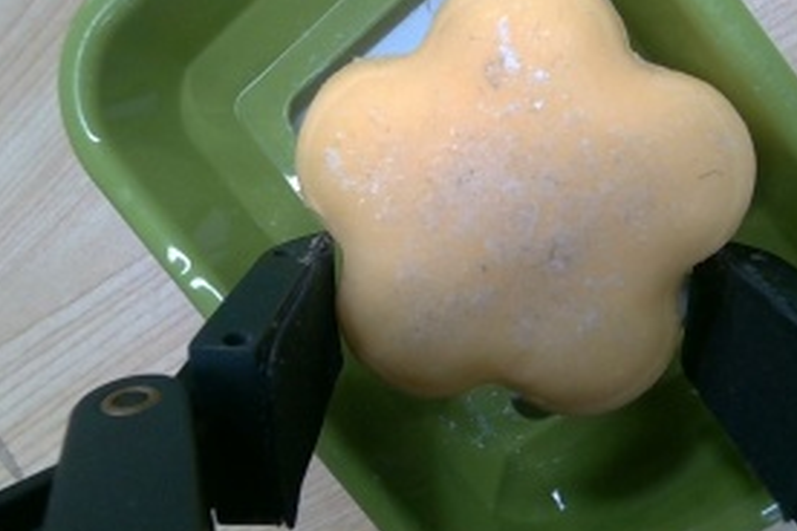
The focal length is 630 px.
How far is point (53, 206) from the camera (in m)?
0.144
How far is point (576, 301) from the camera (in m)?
0.076
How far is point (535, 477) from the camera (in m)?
0.126
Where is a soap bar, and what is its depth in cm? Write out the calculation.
Position in the image: (529, 165)
Edges: (373, 366), (641, 59)
Apparent size = √((641 - 373)² + (366 - 59)²) = 408 px
Physical size ≈ 5.0 cm
Depth = focal length × physical size / apparent size = 630 × 5.0 / 408 = 7.7 cm
